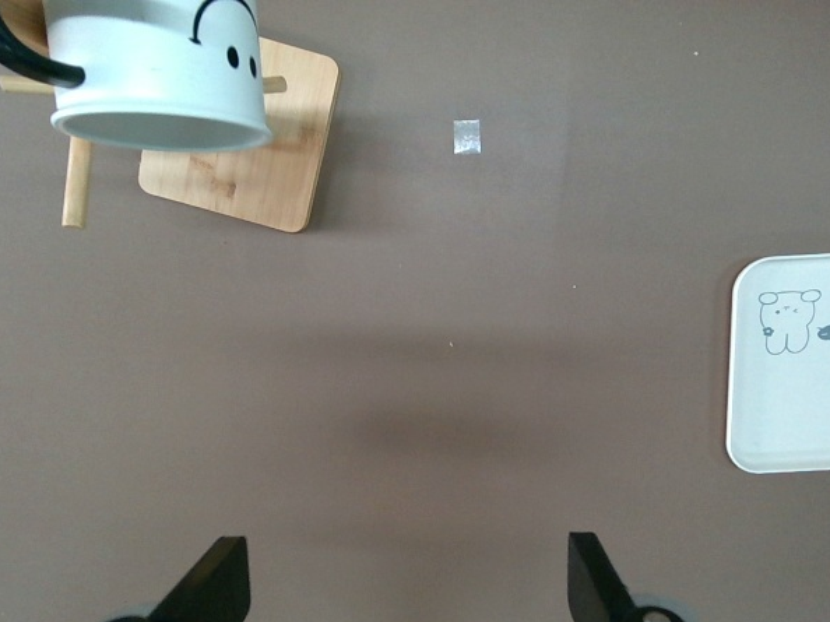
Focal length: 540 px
### In this image, is the cup at <162, 70> less than 160 millimetres from the tips of the fingers? Answer yes or no.
no

